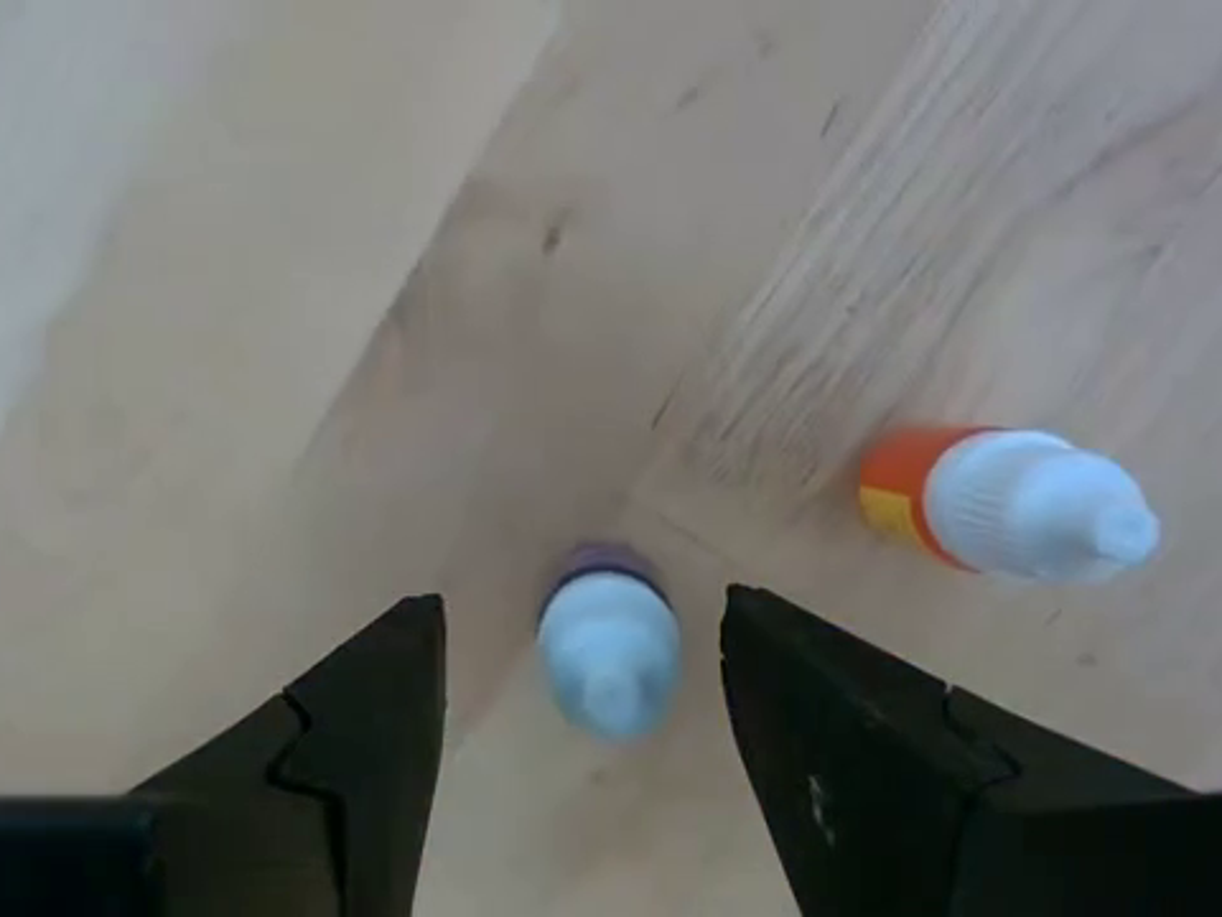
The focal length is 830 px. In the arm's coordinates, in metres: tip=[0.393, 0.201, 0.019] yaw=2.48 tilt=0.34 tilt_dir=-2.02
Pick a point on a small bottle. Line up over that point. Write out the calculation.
Small bottle: pixel (1022, 508)
Going straight down, the gripper lands at: (577, 611)
Gap right in the picture ≈ 0.047 m
Gap up in the picture ≈ 0.014 m
Picture right, in the arm's axes = (cos(yaw), sin(yaw)) = (cos(2.48), sin(2.48)) = (-0.789, 0.614)
Picture up, in the arm's axes = (-sin(yaw), cos(yaw)) = (-0.614, -0.789)
Move = gap right × picture right + gap up × picture up = 0.047 × (-0.789, 0.614) + 0.014 × (-0.614, -0.789) = (-0.046, 0.018) m
Goal = tip + move = (0.393, 0.201) + (-0.046, 0.018) = (0.347, 0.219) m
Distance to move = √((-0.046)² + 0.018²) = 0.049 m
Lined up before the move (within 0.02 m)? 0.049 ≥ 0.02, so no
